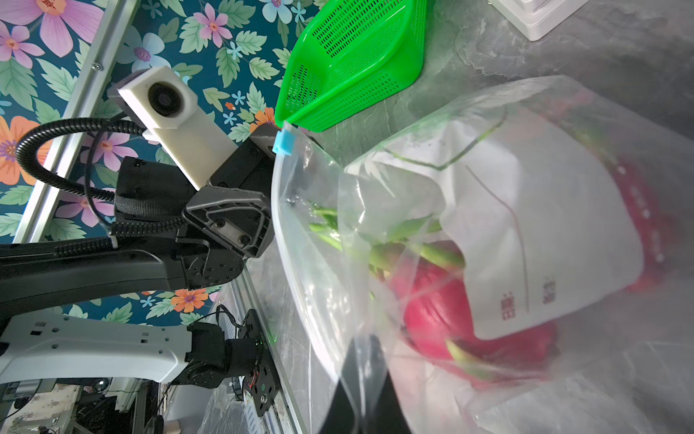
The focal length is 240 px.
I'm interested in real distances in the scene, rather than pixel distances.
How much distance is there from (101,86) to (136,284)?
0.401m

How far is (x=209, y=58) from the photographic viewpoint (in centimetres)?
53.6

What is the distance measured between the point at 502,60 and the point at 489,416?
1.272 ft

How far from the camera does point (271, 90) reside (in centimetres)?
63.6

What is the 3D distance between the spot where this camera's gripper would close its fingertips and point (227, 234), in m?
0.133

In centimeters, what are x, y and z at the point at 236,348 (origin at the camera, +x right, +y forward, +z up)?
(-23.9, 47.4, -25.0)

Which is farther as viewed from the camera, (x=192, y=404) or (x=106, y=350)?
(x=192, y=404)

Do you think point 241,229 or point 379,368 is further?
point 241,229

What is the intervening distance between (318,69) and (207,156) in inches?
22.18

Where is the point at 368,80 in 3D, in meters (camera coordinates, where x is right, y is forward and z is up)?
(0.017, 0.409, 0.205)

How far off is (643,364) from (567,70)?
0.268 meters

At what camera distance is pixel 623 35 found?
243 mm

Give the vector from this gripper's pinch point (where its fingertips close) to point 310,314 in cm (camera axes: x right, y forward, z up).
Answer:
(-2.4, 2.4, 0.3)

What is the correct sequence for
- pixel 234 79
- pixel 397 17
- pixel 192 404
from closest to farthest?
pixel 397 17 < pixel 234 79 < pixel 192 404

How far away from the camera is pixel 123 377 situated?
33.9 centimetres

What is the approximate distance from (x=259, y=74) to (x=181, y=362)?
58.6cm

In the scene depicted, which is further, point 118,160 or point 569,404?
point 118,160

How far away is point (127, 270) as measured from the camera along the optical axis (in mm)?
245

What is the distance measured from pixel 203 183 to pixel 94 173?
556 mm

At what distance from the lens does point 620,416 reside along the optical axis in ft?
0.587

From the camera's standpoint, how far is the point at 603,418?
0.603ft

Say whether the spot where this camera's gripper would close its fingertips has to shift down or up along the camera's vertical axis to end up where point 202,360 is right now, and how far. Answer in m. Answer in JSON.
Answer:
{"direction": "down", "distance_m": 0.188}

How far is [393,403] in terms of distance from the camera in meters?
0.064

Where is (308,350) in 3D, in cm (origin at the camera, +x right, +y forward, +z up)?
(-8.6, 42.0, -22.4)

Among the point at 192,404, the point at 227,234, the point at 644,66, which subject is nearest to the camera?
the point at 227,234

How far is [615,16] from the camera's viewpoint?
0.253 meters

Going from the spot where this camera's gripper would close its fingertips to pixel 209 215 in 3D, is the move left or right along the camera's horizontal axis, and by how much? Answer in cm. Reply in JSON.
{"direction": "left", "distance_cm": 10.5}
